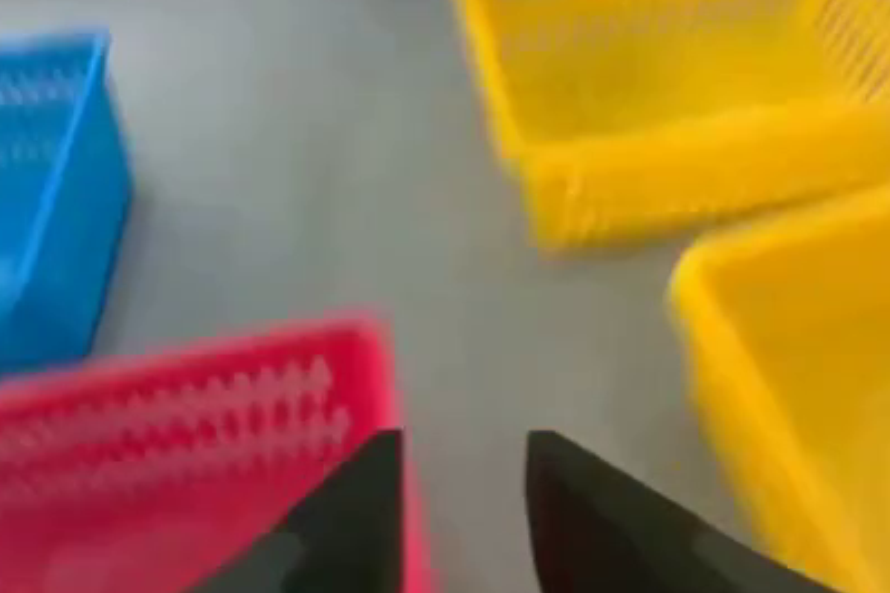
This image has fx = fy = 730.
Where's the red basket @ (105, 493) relative to you, gripper frame, all three ways? Write 'can't see it' for anything that's not in the picture.

Left: 0.102 m / down: 0.067 m / forward: 0.096 m.

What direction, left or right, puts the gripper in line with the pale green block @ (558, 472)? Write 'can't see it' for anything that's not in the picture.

can't see it

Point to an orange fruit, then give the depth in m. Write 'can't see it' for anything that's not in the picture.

can't see it

